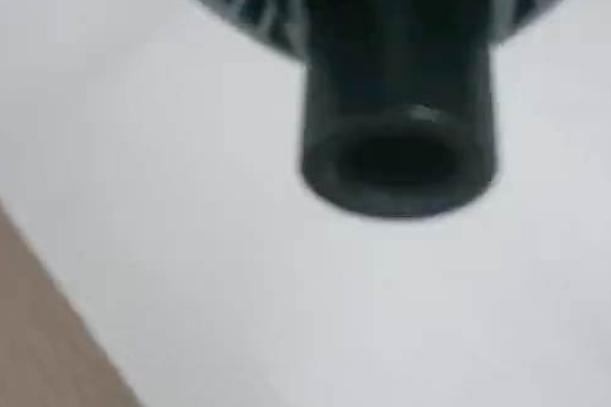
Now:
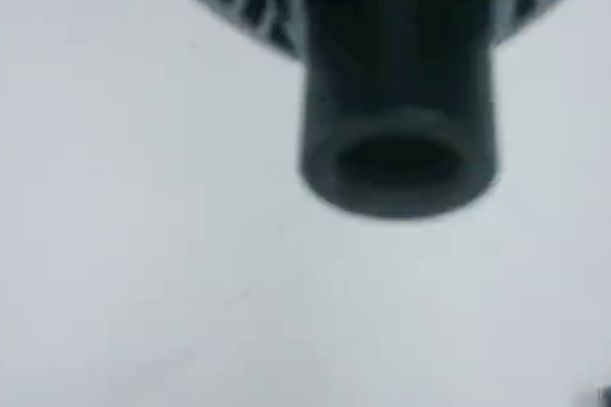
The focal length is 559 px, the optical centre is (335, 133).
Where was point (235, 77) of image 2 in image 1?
[193, 251]
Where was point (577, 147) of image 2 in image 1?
[546, 312]
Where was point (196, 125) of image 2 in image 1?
[156, 294]
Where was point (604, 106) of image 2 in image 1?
[586, 272]
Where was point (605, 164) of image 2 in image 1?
[576, 328]
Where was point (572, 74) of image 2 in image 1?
[553, 241]
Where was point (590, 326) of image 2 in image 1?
out of view
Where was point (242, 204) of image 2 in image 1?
[196, 360]
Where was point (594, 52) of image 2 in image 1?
[585, 217]
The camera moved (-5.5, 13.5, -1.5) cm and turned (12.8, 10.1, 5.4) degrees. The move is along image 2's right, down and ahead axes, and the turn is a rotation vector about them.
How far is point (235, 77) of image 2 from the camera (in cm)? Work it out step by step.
Match in image 1: (193, 251)
Lens distortion: small
With the camera's turn undone = (193, 251) rotated by (-12.8, -10.1, -5.4) degrees = (85, 424)
Parallax in y = 424 - 77 = 347 px
Pixels from centre = 424 - 133 = 291 px
Depth = (focal length × move down - pixels from centre × move ahead) / parallax = (559 × 13.5 - 291 × (-1.5)) / 347 = (7546.5 - (-436.5)) / 347 = 7983 / 347 = 23.0 cm
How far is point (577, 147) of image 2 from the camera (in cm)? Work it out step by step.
Match in image 1: (546, 312)
Lens distortion: small
With the camera's turn undone = (546, 312) rotated by (-12.8, -10.1, -5.4) degrees = (476, 430)
Parallax in y = 430 - 147 = 283 px
Pixels from centre = 430 - 133 = 297 px
Depth = (focal length × move down - pixels from centre × move ahead) / parallax = (559 × 13.5 - 297 × (-1.5)) / 283 = (7546.5 - (-445.5)) / 283 = 7992 / 283 = 28.2 cm
